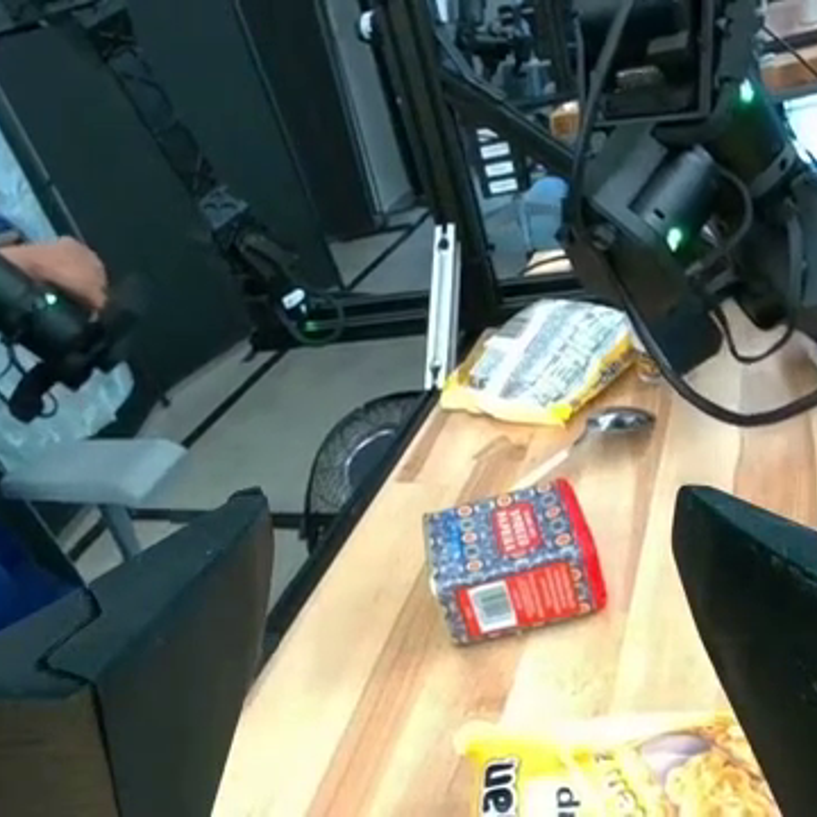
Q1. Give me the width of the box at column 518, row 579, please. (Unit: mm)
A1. 79mm

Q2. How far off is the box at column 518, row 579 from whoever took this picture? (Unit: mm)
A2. 353mm

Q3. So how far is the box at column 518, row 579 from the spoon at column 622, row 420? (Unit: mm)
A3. 181mm

